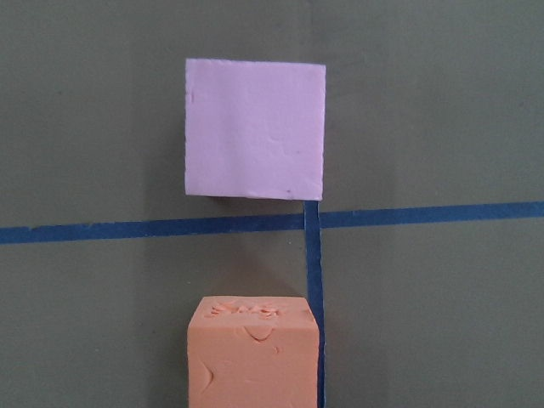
Please estimate how far point (110,268) lies from point (437,325). Measure in cm. Round it.
Answer: 20cm.
Find the distance between point (73,186) and point (364,360). Measure in cm. Round it.
Answer: 21cm.
How far is point (496,370) to point (72,237)? Measure in cm. Round it.
Answer: 28cm.
Estimate the distance from the camera to point (73,186). Measure in cm. Round it.
Answer: 23cm.
What's the camera's distance to point (438,100)? Measure in cm. Round it.
Answer: 24cm.
Depth of point (72,237) from the viewer? Measure in cm. Round it.
Answer: 23cm.
